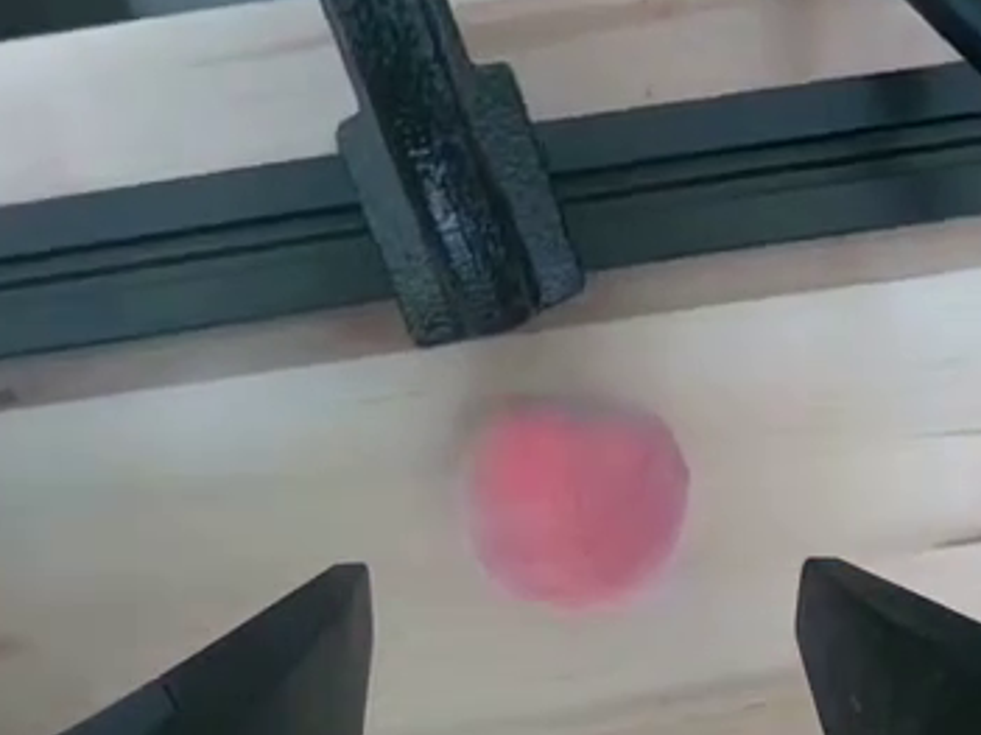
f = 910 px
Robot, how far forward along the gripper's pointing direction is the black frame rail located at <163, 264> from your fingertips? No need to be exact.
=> 0.03 m.
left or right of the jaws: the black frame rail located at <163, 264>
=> Left.
